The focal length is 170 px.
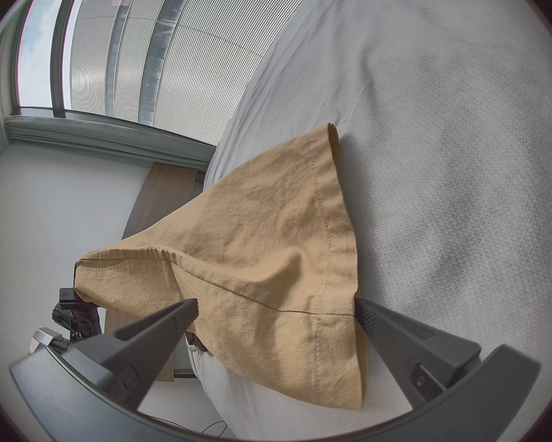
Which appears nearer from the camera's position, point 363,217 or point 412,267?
point 412,267

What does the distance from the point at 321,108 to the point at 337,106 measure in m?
0.028

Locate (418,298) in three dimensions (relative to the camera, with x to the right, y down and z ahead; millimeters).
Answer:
(76, 42, 67)

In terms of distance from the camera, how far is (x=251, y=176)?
0.580ft

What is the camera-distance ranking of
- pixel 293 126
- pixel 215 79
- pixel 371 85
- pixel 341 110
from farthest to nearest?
pixel 215 79, pixel 293 126, pixel 341 110, pixel 371 85

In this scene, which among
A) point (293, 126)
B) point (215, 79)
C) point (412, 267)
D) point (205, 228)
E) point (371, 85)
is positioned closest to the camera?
point (412, 267)

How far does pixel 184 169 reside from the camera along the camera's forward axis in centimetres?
127.6

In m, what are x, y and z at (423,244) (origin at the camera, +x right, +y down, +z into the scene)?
(0.080, 0.013, 0.071)

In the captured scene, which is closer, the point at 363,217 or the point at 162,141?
the point at 363,217

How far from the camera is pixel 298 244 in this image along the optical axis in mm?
124

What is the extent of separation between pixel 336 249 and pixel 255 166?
0.121m

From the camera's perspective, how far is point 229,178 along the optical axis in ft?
0.649

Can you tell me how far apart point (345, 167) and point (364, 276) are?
0.085 m

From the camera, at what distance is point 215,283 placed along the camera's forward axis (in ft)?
0.413

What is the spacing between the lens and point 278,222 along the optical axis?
0.144 meters

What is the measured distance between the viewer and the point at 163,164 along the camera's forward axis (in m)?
1.199

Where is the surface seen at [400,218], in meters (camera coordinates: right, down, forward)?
(0.074, -0.001, 0.084)

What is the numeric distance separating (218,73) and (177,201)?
94.4 cm

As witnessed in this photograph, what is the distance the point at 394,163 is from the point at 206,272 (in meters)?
0.165

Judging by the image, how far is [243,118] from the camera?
539mm

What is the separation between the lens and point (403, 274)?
0.253 ft

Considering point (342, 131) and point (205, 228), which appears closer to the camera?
point (342, 131)

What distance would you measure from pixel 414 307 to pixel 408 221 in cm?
4.8
